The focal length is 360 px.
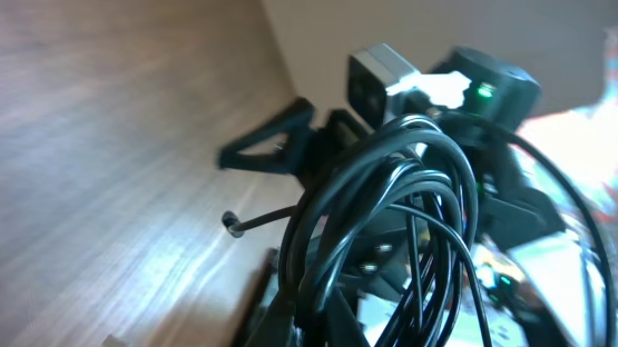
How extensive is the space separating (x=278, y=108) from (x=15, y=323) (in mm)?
581

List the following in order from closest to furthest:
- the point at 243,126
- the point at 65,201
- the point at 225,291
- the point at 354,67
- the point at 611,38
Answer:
the point at 354,67
the point at 65,201
the point at 225,291
the point at 243,126
the point at 611,38

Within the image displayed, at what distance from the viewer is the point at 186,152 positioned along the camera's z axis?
46.6 cm

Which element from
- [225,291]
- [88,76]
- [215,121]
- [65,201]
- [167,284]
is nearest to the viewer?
[65,201]

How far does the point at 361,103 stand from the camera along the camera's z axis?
0.744 ft

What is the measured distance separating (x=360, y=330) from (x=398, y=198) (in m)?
0.044

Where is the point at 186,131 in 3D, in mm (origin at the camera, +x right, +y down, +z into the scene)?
(-160, -55, 474)

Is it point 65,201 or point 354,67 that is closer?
point 354,67

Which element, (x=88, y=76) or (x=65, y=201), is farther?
(x=88, y=76)

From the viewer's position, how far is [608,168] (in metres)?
1.813

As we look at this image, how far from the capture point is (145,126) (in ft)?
1.335

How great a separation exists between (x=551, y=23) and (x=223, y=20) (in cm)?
63.2

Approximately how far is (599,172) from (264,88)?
1948 mm

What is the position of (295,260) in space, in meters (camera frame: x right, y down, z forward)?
(-0.003, 0.021, 0.089)

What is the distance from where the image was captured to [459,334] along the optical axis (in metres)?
0.409

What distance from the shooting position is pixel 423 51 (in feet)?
2.529

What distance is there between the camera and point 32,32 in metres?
0.307

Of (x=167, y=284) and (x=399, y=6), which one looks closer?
(x=167, y=284)

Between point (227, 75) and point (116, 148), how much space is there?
0.277m

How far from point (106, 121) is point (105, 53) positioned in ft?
0.244

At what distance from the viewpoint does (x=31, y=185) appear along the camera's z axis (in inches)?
11.19

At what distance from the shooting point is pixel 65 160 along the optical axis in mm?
313

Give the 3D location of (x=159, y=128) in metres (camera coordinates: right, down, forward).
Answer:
(-0.177, -0.054, 0.429)
